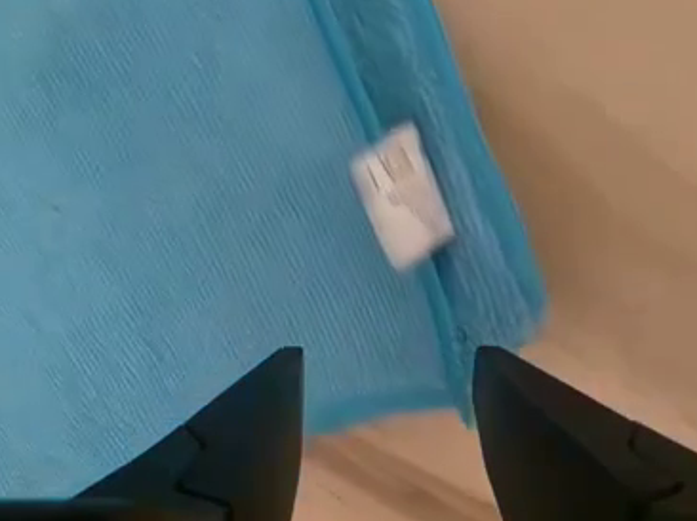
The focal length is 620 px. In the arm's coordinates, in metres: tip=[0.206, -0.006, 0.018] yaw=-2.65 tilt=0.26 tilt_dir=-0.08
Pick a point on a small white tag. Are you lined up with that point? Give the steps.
Small white tag: pixel (398, 198)
Where the gripper would land: (423, 311)
Error right in the image ≈ -0.006 m
Error up in the image ≈ 0.026 m
Image right, in the arm's axes = (cos(yaw), sin(yaw)) = (cos(-2.65), sin(-2.65)) = (-0.882, -0.472)
Image up, in the arm's axes = (-sin(yaw), cos(yaw)) = (0.472, -0.882)
Move = error right * image right + error up * image up = -0.006 * (-0.882, -0.472) + 0.026 * (0.472, -0.882) = (0.018, -0.020) m
New position = tip + move = (0.206, -0.006) + (0.018, -0.020) = (0.224, -0.026) m
Length of the move = sqrt(0.018^2 + (-0.020)^2) = 0.027 m
Lined up (within 0.02 m)? 0.027 >= 0.02, so no
